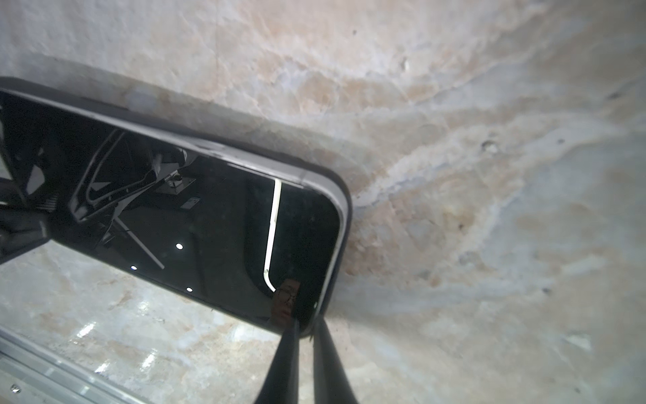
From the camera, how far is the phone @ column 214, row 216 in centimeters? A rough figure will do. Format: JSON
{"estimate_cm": 9}

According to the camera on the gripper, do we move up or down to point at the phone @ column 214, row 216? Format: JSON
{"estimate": "up"}

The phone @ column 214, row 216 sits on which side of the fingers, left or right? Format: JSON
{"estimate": "left"}

